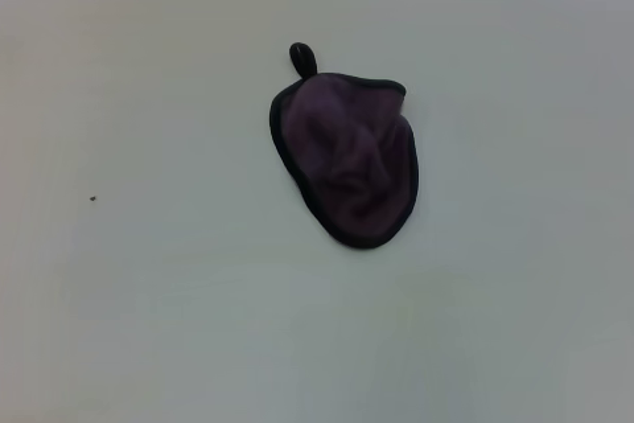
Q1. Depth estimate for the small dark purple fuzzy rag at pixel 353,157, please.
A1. 58.1 cm

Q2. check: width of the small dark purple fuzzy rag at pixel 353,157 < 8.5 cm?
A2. no

